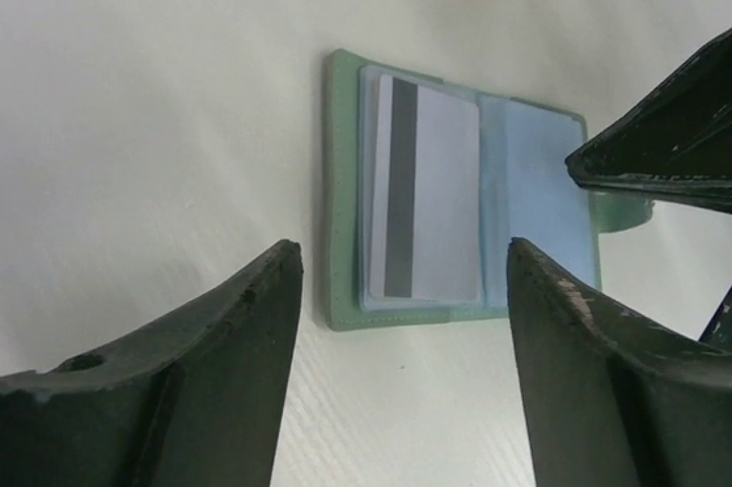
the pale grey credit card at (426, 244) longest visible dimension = 8.7cm
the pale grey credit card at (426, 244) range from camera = 22.3cm
